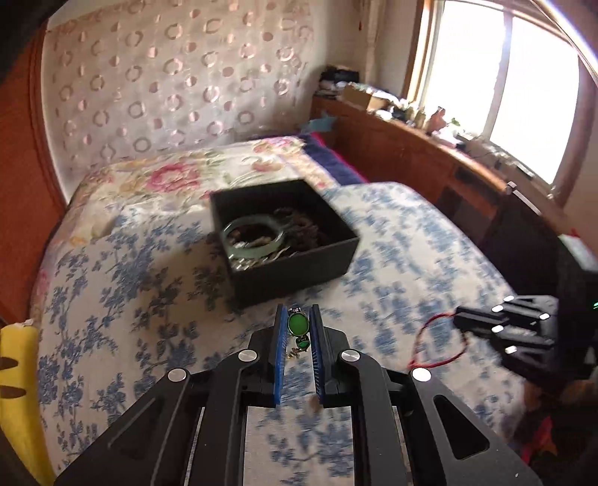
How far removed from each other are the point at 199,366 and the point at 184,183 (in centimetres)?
93.9

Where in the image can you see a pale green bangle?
(254, 239)

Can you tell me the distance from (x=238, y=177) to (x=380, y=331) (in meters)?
0.93

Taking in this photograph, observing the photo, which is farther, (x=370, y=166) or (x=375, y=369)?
(x=370, y=166)

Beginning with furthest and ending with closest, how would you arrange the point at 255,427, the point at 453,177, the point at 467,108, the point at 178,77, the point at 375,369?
the point at 178,77 > the point at 467,108 > the point at 453,177 > the point at 255,427 > the point at 375,369

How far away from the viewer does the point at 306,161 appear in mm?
1155

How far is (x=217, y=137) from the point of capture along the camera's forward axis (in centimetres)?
177.1

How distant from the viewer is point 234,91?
1.53 meters

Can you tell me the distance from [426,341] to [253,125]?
2.14 meters

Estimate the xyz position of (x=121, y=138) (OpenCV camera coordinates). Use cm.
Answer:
(-145.9, -95.8, 128.3)

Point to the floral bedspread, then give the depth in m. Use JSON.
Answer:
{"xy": [131, 299], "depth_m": 0.200}

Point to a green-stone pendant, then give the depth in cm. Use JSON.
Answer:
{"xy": [298, 323], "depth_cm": 11.5}

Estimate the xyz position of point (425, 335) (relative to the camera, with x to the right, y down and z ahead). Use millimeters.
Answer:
(139, 89, 213)

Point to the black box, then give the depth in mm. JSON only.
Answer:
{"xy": [295, 262], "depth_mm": 200}

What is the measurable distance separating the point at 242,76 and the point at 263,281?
2.02 meters

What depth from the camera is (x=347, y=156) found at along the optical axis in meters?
1.77

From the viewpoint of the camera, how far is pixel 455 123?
1123 mm

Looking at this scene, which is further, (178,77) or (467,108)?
(178,77)

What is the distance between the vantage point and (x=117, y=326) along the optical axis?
0.17 metres

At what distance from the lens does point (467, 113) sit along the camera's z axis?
1.13 m

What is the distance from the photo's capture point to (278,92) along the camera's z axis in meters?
1.68
